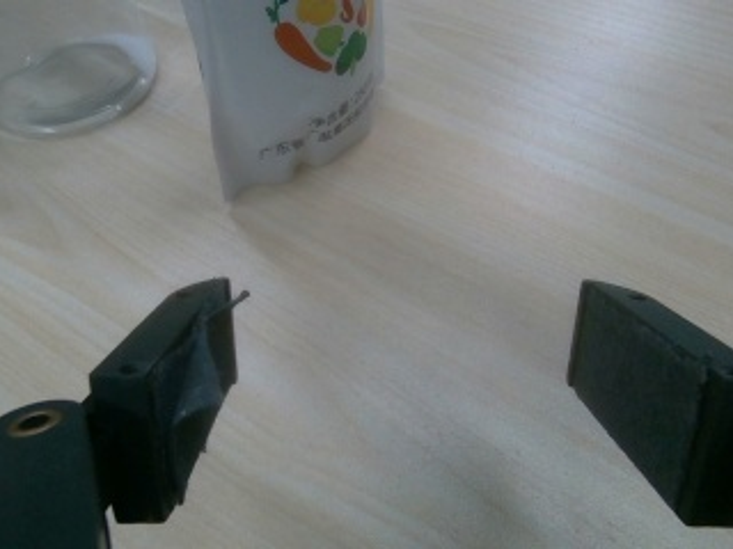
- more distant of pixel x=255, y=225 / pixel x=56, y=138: pixel x=56, y=138
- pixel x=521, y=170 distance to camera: 193 mm
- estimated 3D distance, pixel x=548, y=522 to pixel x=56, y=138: 228 mm
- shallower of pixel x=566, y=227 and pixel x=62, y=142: pixel x=566, y=227
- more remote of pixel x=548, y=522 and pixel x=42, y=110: pixel x=42, y=110
